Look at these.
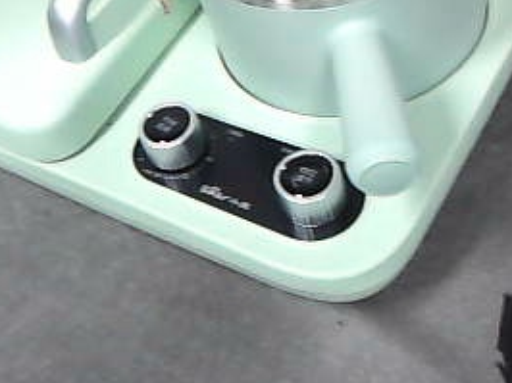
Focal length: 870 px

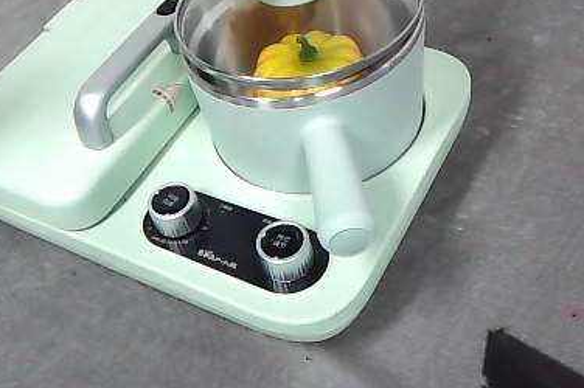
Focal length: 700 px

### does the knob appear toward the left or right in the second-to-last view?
left

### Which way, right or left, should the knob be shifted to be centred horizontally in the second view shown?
right

